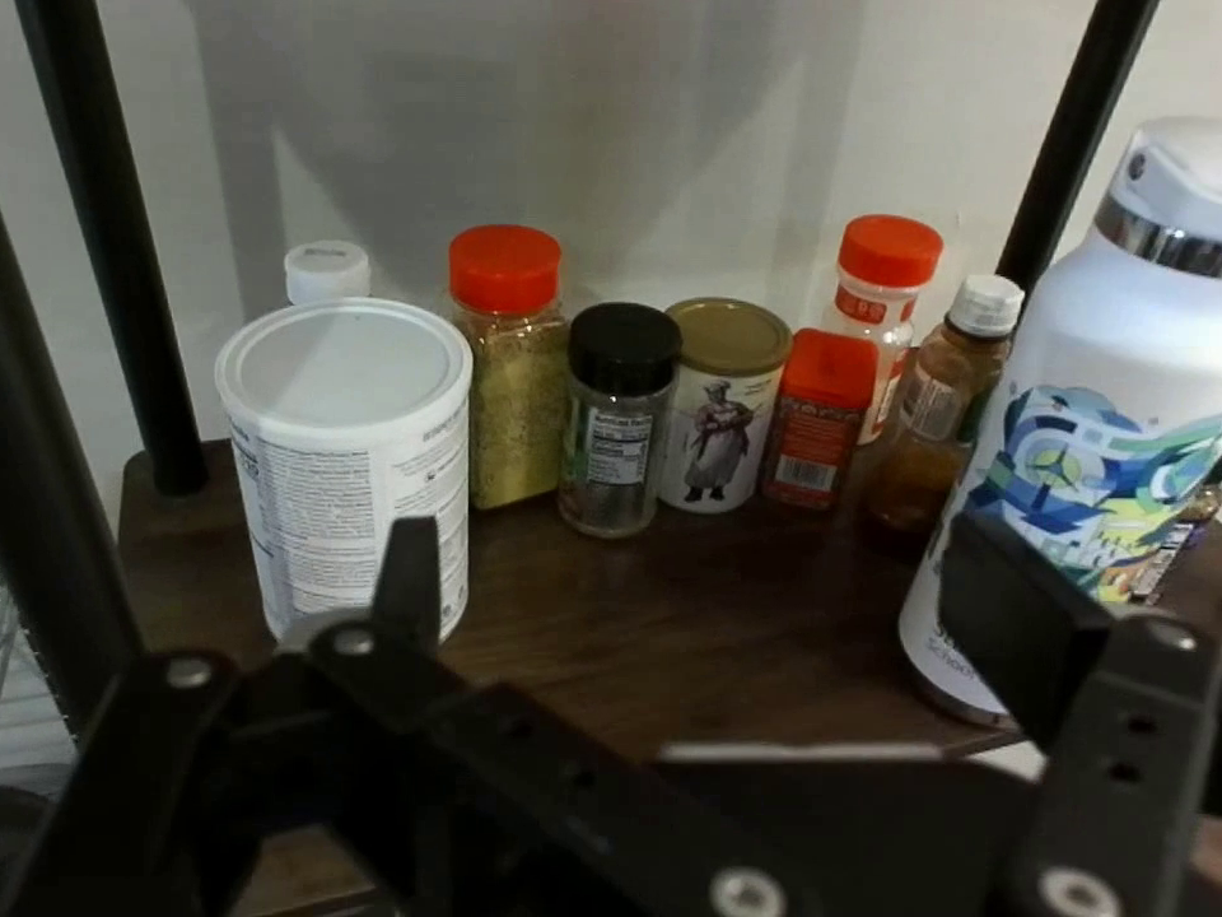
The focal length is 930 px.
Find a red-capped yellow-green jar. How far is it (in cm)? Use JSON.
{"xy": [517, 395], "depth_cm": 47.6}
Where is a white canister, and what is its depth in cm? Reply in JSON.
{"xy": [340, 510], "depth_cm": 36.6}
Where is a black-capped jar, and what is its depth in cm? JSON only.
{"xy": [616, 441], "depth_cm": 46.4}
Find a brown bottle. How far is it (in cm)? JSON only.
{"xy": [931, 406], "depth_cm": 47.2}
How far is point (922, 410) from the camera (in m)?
0.476
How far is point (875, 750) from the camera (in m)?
0.414
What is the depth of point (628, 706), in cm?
42.7
